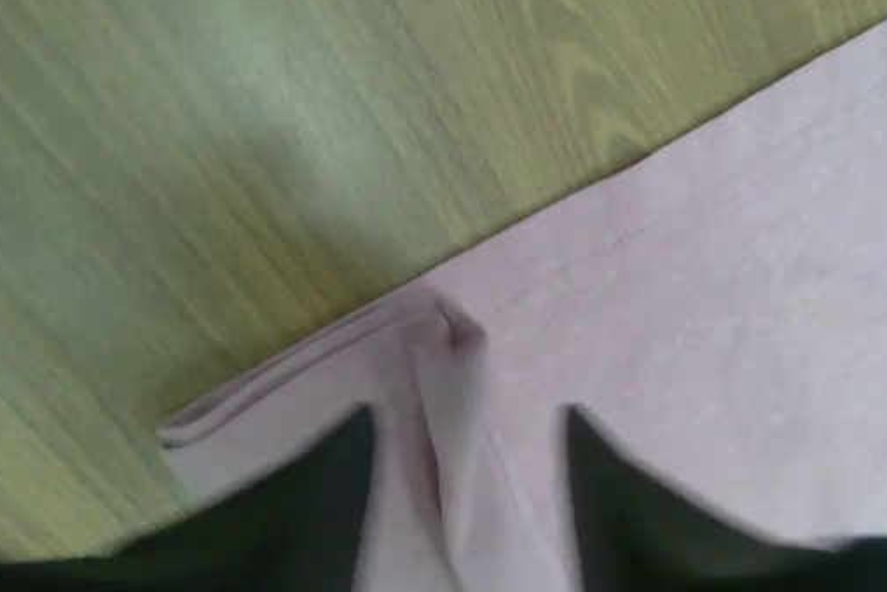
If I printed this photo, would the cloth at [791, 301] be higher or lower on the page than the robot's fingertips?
Higher.
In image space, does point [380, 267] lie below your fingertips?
No.
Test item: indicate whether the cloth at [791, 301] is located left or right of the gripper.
Right.
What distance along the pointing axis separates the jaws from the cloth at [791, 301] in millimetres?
Approximately 80 mm.
